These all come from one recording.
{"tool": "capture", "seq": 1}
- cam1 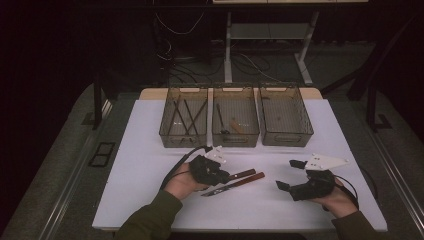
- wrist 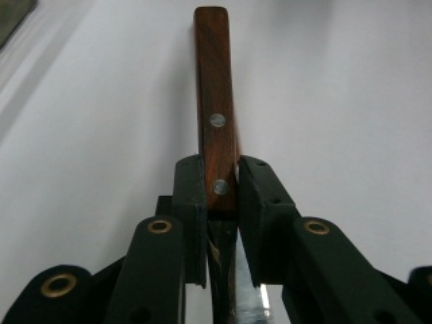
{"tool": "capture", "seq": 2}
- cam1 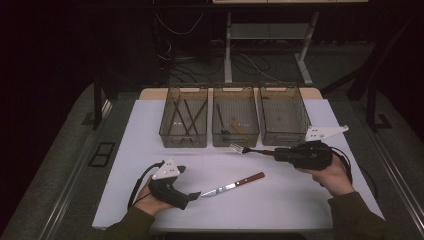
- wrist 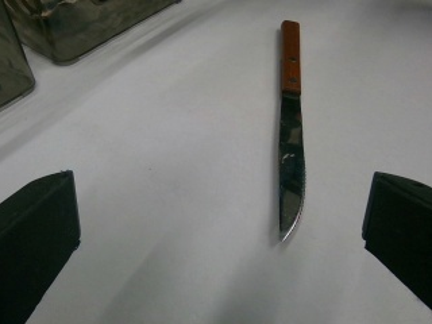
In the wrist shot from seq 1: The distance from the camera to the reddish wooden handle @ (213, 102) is 10.1 centimeters.
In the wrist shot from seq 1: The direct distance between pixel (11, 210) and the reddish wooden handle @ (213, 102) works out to 10.2 centimeters.
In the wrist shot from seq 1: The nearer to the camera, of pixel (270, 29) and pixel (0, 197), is pixel (0, 197).
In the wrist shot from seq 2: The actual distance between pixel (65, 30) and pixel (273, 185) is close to 16.2 centimeters.
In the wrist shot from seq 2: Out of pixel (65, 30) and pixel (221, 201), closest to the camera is pixel (221, 201).
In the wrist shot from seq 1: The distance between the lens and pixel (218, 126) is 9.8 centimeters.
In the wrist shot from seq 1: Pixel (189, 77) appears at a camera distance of 16.6 centimeters.
